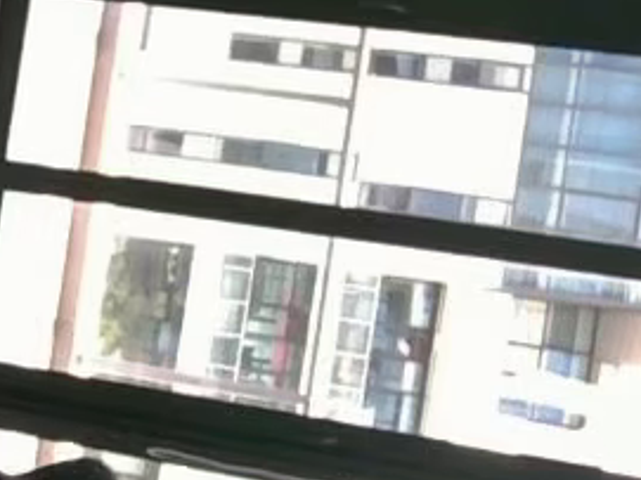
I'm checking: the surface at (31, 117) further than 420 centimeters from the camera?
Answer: no
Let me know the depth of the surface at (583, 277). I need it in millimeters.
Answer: 2252 millimeters
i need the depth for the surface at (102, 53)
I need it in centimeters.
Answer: 227.8 centimeters
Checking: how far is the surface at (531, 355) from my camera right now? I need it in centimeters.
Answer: 224.5 centimeters
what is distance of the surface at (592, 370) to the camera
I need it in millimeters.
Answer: 2241 millimeters
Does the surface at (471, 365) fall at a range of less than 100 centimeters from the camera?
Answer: no
